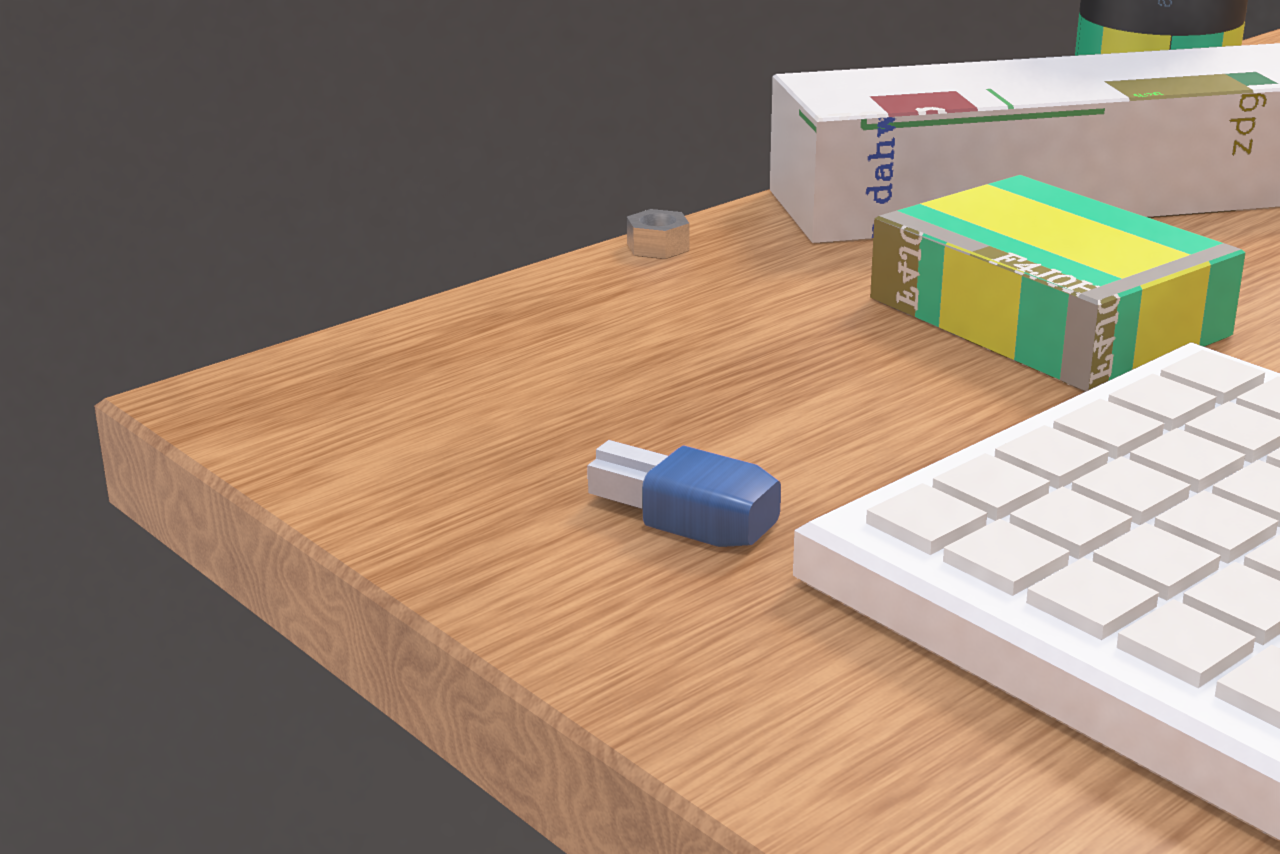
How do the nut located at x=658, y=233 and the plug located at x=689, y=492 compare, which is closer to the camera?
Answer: The plug
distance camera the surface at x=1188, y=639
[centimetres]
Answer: Roughly 30.3cm
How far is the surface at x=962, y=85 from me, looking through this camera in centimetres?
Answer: Roughly 52.8cm
